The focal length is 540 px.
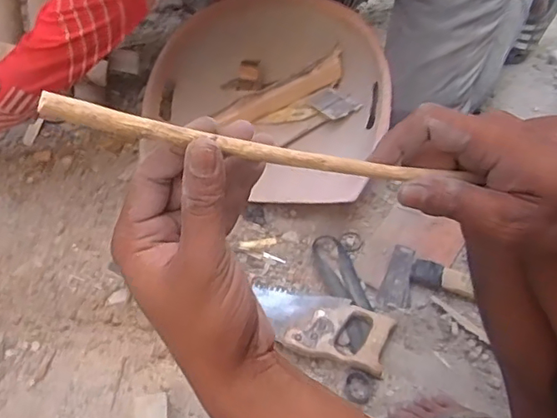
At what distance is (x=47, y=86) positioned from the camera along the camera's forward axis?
799 millimetres

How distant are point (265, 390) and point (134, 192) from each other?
124 mm

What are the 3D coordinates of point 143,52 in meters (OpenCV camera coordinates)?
(-0.301, -0.350, 1.210)

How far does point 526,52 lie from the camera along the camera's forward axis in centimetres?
113.3

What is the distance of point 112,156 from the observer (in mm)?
988

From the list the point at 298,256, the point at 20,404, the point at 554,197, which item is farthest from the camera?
the point at 298,256

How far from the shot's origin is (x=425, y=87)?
35.64 inches

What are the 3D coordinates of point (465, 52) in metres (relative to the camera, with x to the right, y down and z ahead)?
(0.305, -0.254, 0.882)

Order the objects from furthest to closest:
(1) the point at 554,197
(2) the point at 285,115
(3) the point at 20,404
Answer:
(2) the point at 285,115, (3) the point at 20,404, (1) the point at 554,197

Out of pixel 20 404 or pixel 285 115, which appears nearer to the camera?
pixel 20 404

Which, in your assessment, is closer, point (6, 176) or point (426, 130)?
point (426, 130)

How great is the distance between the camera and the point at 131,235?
27.7cm

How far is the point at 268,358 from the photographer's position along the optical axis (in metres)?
0.298

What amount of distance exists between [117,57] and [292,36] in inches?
13.07

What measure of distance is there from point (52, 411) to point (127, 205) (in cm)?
57.9

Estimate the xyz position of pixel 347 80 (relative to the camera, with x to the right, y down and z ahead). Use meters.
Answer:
(0.129, -0.241, 1.015)

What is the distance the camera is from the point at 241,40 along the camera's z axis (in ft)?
3.413

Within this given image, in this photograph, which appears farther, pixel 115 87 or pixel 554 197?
pixel 115 87

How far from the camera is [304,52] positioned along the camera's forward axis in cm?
104.0

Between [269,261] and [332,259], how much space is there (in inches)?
4.04

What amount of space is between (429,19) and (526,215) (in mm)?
673

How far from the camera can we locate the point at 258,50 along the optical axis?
3.448 feet

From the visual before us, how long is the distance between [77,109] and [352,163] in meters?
0.138
